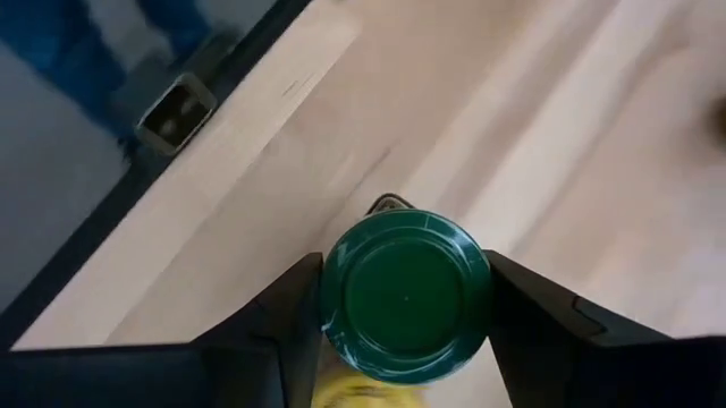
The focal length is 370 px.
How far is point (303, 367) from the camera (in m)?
0.085
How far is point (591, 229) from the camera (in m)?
0.257
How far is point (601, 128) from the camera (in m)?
0.267
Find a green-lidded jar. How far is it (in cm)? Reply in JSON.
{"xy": [406, 278], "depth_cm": 8.7}
